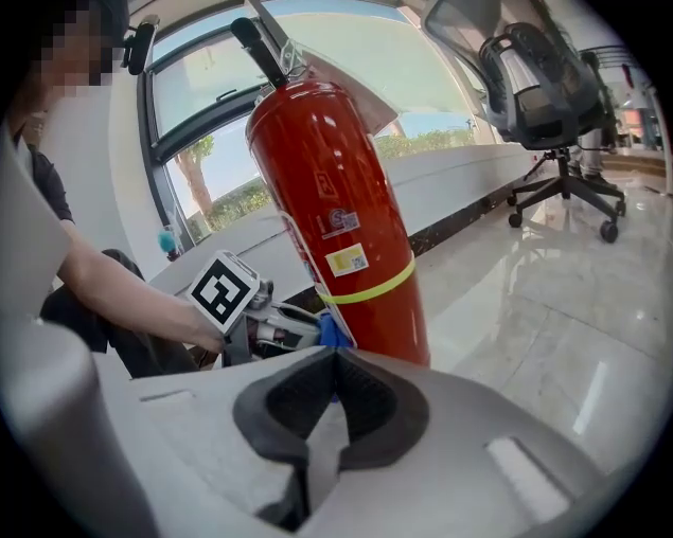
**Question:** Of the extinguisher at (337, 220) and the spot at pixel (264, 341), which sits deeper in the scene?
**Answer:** spot at pixel (264, 341)

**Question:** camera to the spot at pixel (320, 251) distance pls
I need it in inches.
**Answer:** 5.5

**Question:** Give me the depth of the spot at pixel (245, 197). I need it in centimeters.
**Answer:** 71.2

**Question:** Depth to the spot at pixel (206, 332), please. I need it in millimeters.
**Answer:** 158

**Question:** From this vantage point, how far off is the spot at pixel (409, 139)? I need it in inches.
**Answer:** 32.5

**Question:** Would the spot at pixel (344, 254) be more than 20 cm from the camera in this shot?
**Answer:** no

